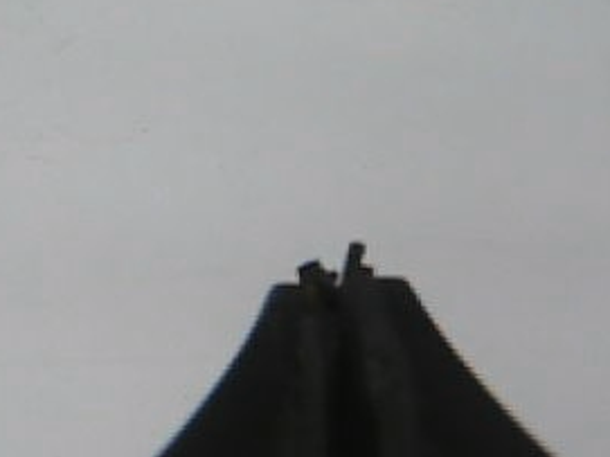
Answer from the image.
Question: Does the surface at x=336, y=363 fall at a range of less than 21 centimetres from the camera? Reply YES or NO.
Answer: YES

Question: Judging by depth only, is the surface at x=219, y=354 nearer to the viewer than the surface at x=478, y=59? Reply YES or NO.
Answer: YES

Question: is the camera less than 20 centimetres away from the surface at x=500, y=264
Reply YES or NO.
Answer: NO

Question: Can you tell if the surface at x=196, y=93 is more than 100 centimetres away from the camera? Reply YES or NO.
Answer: NO

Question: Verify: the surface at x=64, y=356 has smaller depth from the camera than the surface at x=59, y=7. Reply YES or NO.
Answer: YES

